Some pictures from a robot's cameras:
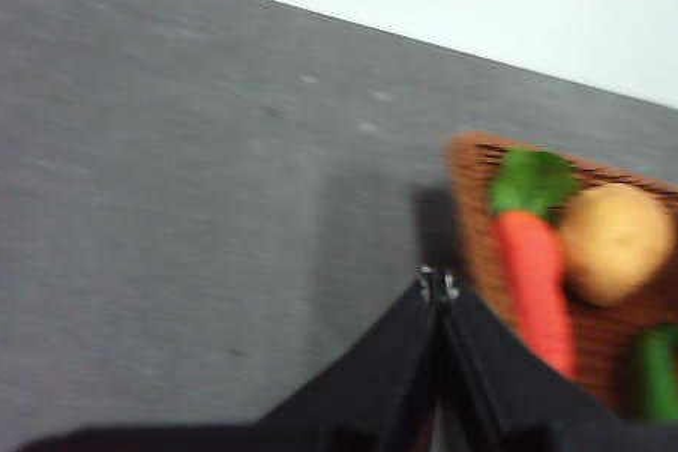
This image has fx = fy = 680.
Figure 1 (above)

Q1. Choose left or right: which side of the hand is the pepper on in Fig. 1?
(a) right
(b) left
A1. (a)

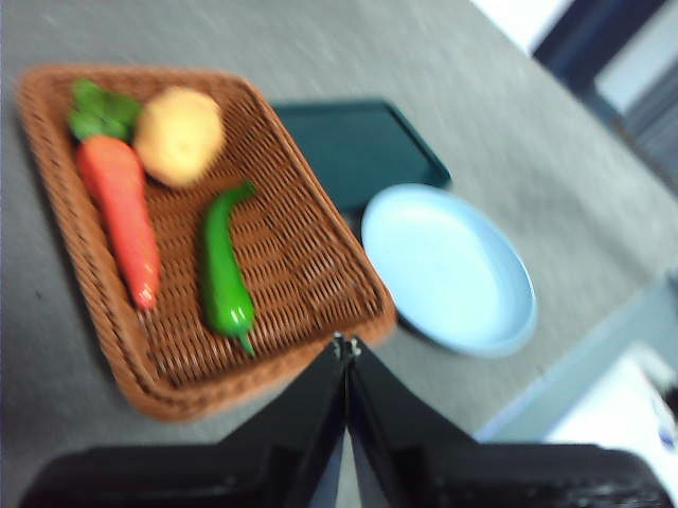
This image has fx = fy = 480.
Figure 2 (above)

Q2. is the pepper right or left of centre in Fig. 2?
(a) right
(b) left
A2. (b)

